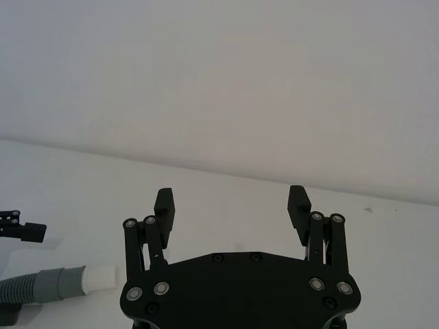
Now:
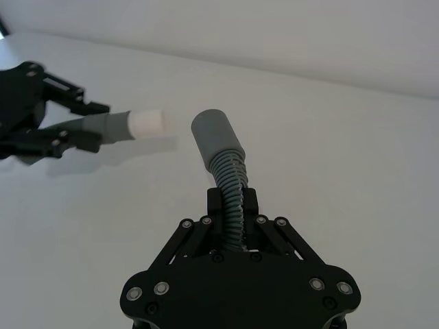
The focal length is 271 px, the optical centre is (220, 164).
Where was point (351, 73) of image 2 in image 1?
[279, 171]
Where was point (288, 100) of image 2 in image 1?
[228, 198]
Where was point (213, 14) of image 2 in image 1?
[156, 121]
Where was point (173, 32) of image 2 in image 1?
[117, 135]
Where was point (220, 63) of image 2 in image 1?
[162, 162]
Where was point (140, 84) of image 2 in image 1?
[81, 186]
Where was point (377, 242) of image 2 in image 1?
out of view
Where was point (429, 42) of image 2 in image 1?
[332, 149]
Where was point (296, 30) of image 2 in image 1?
[230, 137]
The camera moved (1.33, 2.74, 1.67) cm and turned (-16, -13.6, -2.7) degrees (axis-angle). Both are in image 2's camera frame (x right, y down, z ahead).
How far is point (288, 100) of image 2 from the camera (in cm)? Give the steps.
Same point in image 1: (228, 198)
Lens distortion: small
Corrected for the turn = (228, 198) rotated by (16, 13.6, 2.7) degrees = (295, 123)
Parallax in y = 123 - 100 = 23 px
Pixels from centre = 123 - 164 = -41 px
Depth = (focal length * move down - pixels from centre * move ahead) / parallax = (271 * 2.74 - (-41) * 1.67) / 23 = (742.54 - (-68.47)) / 23 = 811.01 / 23 = 35.3 cm
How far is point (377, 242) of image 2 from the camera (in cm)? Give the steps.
Same point in image 1: out of view, so can't triangulate
Depth by eye ≈ 20.5 cm
